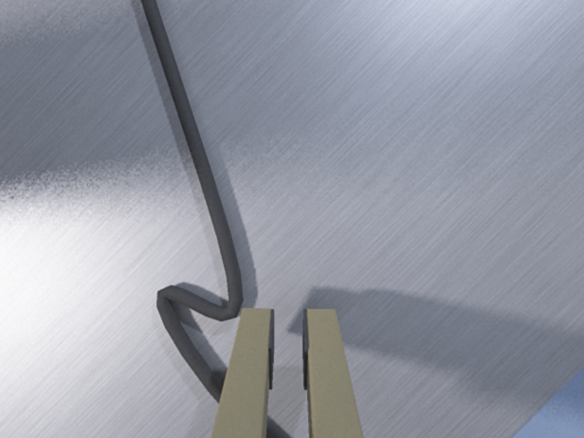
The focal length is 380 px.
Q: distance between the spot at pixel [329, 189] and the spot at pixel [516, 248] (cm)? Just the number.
6.4
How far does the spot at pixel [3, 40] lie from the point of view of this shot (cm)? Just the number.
13.4
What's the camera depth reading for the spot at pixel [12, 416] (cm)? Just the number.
13.4
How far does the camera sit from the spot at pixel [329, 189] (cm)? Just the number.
12.8
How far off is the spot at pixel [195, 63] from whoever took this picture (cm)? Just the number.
13.0
